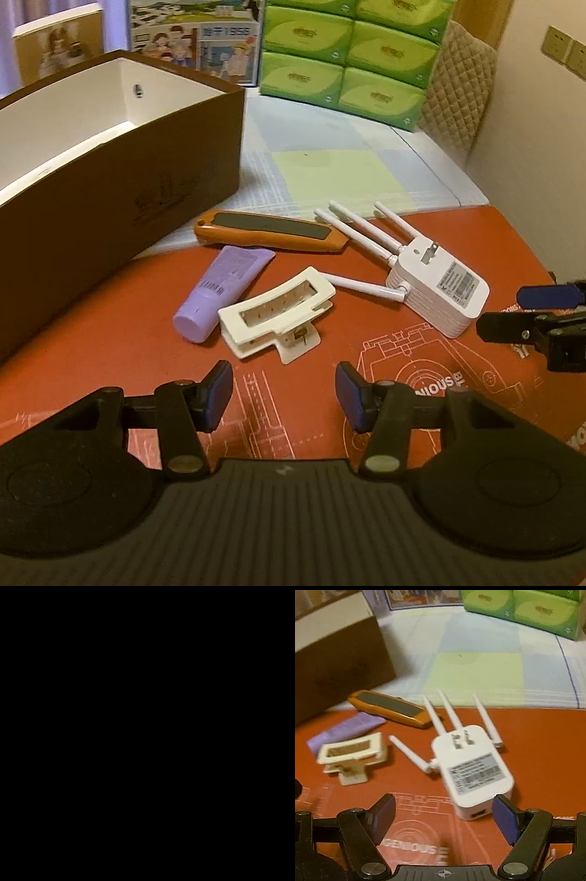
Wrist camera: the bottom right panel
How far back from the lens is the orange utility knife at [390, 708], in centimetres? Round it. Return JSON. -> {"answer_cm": 32}
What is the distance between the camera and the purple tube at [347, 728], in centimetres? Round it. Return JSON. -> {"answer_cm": 31}
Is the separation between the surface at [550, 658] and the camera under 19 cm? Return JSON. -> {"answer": false}
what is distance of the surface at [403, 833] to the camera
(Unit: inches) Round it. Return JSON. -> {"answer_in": 9}
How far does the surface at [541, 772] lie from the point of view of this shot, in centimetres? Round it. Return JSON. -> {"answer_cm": 24}
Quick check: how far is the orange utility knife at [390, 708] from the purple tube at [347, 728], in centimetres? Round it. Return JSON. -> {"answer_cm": 6}
